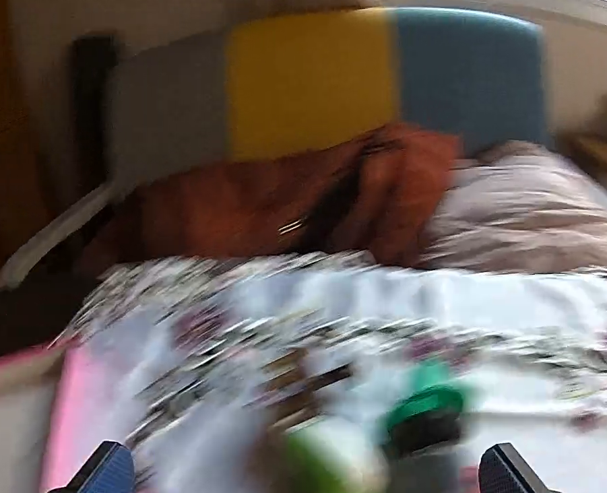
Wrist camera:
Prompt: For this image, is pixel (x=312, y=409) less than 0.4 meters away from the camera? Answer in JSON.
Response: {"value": true}

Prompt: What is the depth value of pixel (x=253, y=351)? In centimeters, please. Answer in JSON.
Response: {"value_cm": 35.7}

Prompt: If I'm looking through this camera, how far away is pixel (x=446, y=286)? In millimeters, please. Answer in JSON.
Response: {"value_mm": 421}

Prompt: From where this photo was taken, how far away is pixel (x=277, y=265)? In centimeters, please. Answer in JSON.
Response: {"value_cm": 49.4}

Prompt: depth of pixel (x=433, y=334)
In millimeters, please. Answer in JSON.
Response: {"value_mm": 357}

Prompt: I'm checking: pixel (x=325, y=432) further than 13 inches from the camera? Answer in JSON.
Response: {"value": false}

